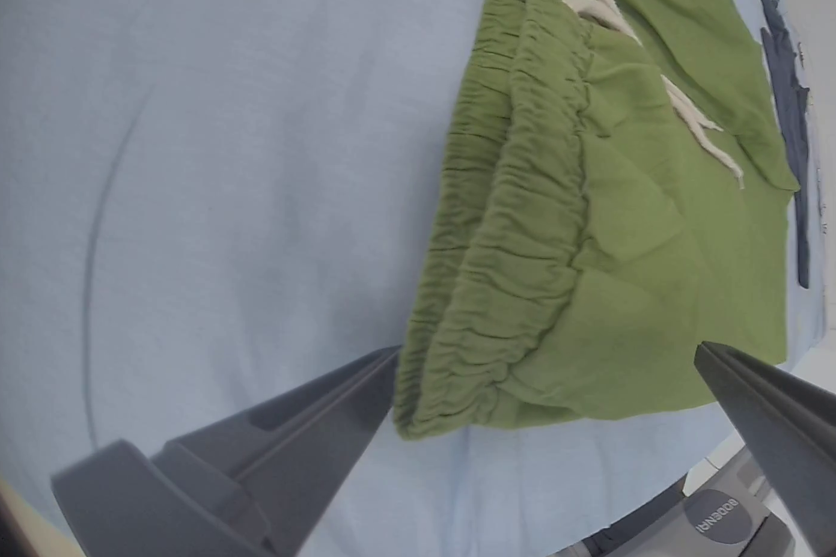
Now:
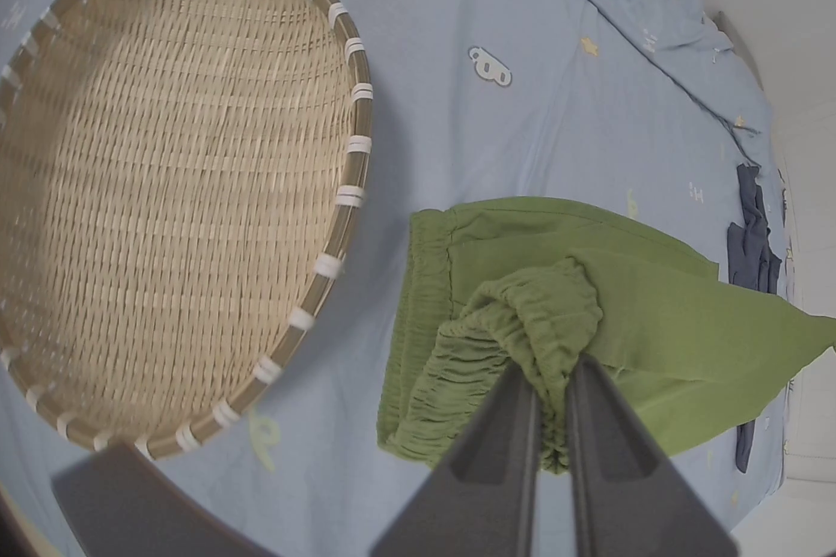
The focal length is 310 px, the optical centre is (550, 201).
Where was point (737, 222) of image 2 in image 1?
[767, 29]
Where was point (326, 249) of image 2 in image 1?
moved
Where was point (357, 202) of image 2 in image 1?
moved
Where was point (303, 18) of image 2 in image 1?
out of view
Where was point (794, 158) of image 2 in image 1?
[806, 15]
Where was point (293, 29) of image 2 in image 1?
out of view
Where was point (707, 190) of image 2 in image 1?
out of view
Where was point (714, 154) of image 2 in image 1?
out of view
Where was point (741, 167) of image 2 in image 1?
out of view
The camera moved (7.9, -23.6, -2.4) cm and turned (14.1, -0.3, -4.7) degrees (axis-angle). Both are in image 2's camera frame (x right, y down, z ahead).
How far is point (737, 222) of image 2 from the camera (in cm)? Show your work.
Same point in image 1: (767, 29)
Lens distortion: too large to triangulate
Depth by eye ≈ 63.9 cm
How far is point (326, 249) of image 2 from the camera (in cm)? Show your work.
Same point in image 1: it moved, so can't triangulate
Depth by eye ≈ 11.5 cm
